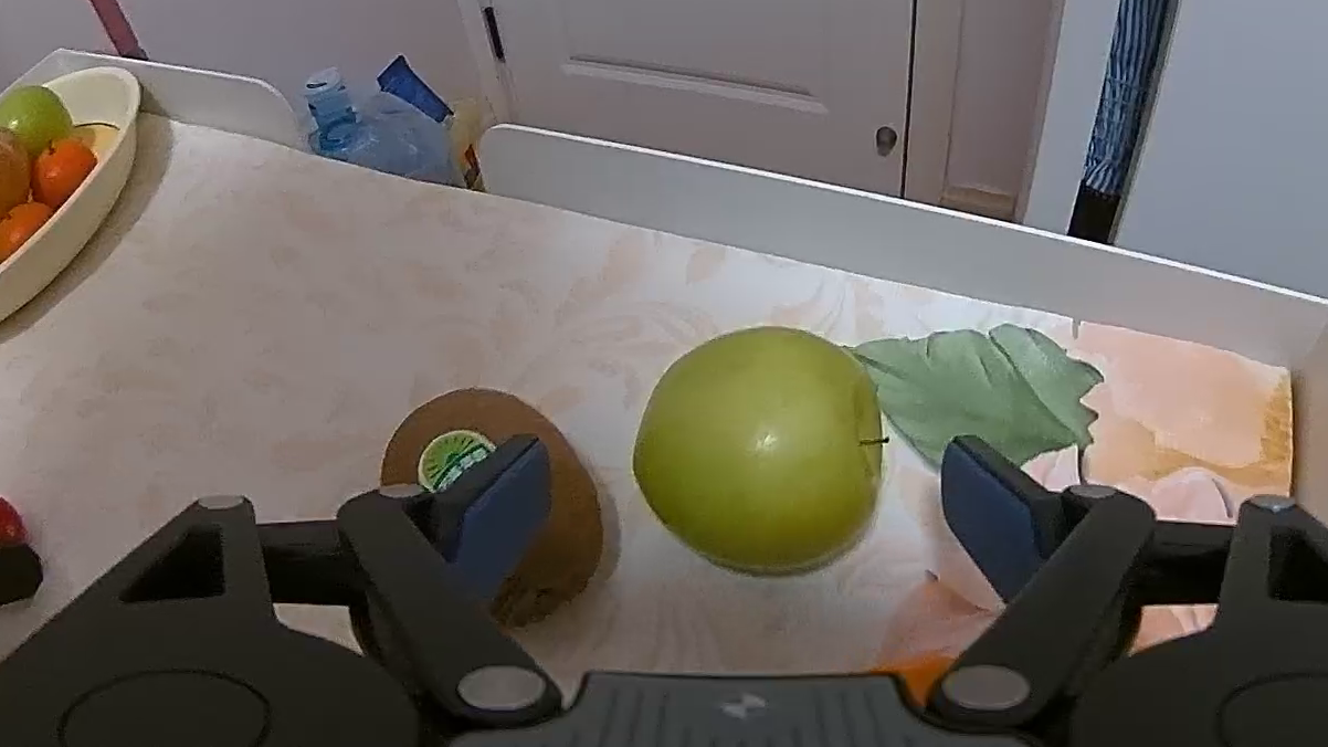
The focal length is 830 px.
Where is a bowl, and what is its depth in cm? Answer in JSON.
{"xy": [99, 101], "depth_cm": 35.7}
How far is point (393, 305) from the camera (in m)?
0.257
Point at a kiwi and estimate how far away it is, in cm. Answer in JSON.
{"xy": [560, 559], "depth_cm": 16.7}
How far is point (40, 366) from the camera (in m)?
0.245
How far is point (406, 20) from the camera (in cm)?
130.5
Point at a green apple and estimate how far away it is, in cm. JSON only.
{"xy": [757, 460], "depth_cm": 16.1}
